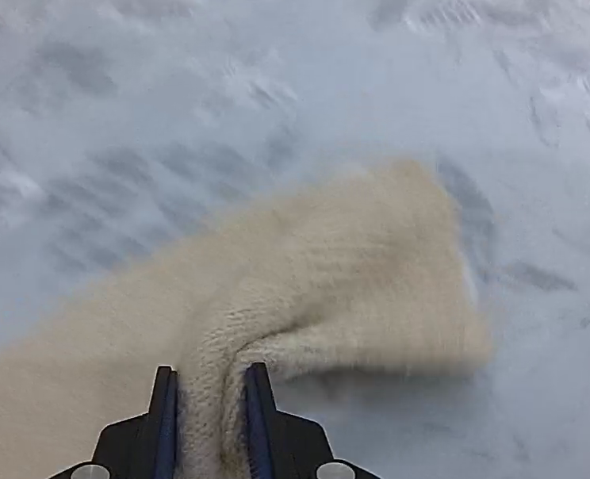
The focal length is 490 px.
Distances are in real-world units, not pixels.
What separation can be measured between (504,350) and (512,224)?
0.182 feet

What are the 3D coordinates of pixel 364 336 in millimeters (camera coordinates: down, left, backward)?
(28, -21, -140)

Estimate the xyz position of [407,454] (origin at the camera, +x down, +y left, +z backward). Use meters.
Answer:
(0.063, -0.036, -0.135)

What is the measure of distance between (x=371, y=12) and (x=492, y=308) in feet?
0.717

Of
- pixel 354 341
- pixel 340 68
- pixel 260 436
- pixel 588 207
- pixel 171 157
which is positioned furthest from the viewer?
pixel 340 68

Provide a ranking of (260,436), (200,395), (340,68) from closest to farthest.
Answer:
(260,436) < (200,395) < (340,68)

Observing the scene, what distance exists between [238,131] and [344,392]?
0.449 feet

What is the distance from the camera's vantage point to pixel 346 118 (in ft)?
0.755

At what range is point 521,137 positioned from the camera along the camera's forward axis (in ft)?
0.702

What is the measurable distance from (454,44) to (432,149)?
0.100m

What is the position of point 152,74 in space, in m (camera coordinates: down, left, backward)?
(-0.100, 0.082, -0.275)

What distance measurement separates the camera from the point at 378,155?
212 mm

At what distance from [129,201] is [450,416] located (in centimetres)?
15.8

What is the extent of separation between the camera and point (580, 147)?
8.19 inches

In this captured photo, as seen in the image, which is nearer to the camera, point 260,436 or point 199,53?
point 260,436

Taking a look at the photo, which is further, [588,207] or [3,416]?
[588,207]

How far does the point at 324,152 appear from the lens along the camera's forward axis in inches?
8.54

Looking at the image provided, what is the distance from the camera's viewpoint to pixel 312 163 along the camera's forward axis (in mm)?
213

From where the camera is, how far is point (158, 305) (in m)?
0.165

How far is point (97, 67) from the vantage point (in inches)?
11.53

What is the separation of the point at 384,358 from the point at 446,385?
0.084 ft

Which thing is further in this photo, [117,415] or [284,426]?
[117,415]

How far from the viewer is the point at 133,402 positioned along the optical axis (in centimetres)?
14.3
